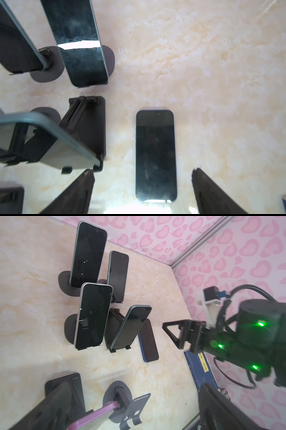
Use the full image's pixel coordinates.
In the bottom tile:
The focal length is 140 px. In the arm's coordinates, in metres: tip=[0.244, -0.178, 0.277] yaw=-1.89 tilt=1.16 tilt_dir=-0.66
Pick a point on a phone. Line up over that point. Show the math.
Phone: at (148, 342)
Where the gripper would land: (50, 402)
Offset right in the image ≈ 0.262 m
Offset up in the image ≈ 0.173 m
Image right, in the arm's axes = (cos(yaw), sin(yaw)) = (cos(-1.89), sin(-1.89)) = (-0.314, -0.949)
Image up, in the arm's axes = (-sin(yaw), cos(yaw)) = (0.949, -0.314)
Move = offset right × image right + offset up × image up = 0.262 × (-0.314, -0.949) + 0.173 × (0.949, -0.314) = (0.082, -0.303) m
Goal = tip + move = (0.244, -0.178) + (0.082, -0.303) = (0.326, -0.481) m
Length of the move = √(0.082² + (-0.303)²) = 0.314 m
Lined up before moving (within 0.02 m)? 0.314 ≥ 0.02, so no
